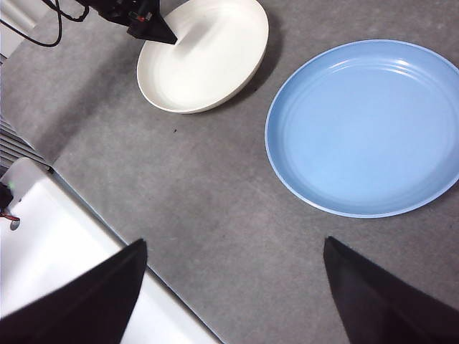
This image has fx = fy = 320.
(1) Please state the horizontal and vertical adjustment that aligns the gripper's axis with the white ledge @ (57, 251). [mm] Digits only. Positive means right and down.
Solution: -237, 186
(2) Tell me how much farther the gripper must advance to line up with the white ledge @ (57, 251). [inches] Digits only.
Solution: 10.3
